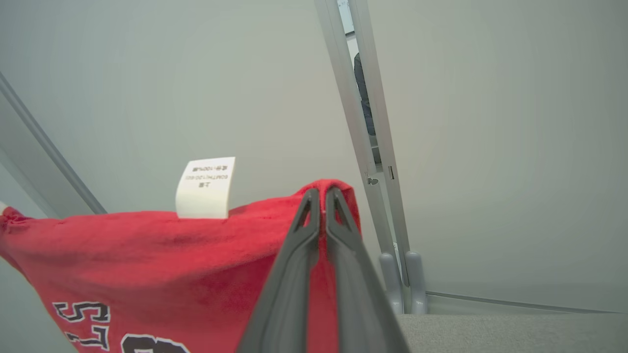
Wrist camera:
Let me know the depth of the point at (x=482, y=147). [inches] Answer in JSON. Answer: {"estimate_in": 18.9}
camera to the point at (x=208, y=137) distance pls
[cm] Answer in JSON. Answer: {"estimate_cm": 62.8}
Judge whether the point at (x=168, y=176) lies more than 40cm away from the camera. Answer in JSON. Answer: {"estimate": true}
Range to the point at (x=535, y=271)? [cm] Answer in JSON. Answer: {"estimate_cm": 57.4}
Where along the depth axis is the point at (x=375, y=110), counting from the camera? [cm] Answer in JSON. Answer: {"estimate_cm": 50.5}
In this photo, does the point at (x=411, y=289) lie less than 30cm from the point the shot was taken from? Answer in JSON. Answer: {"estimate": false}
